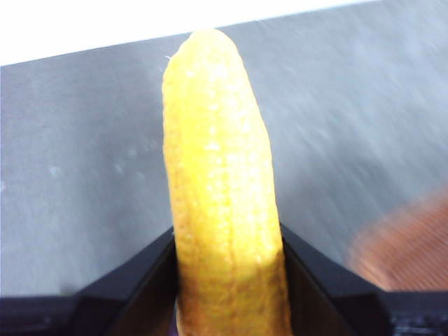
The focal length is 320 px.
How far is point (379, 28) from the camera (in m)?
0.703
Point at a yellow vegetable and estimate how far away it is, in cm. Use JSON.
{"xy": [217, 148], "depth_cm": 10.2}
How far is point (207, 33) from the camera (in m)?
0.114
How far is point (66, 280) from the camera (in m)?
0.385
